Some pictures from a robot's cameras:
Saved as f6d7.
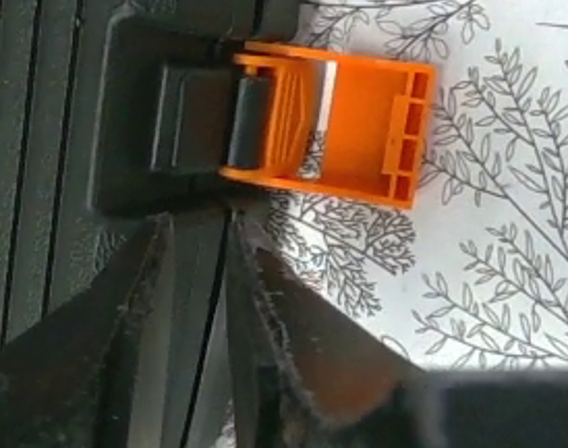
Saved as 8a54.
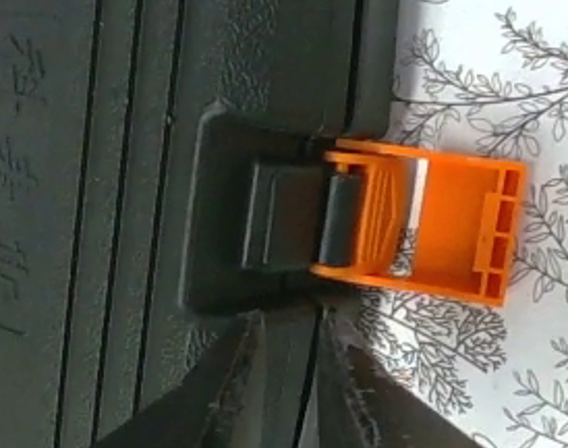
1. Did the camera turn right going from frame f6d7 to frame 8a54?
no
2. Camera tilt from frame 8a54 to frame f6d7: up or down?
down
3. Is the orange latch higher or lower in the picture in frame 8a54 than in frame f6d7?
lower
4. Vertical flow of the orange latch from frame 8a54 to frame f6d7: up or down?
up
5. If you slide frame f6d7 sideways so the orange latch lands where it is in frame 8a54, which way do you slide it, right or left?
right
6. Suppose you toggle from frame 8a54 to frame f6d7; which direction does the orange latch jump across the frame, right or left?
left
